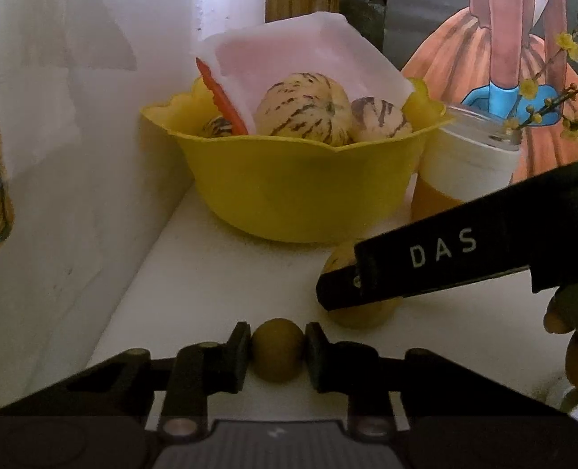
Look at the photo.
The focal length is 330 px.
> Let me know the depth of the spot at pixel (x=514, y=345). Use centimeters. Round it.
17
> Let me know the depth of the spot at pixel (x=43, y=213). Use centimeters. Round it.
11
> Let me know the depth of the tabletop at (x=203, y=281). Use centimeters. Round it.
20
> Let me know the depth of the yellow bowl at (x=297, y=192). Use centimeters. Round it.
18
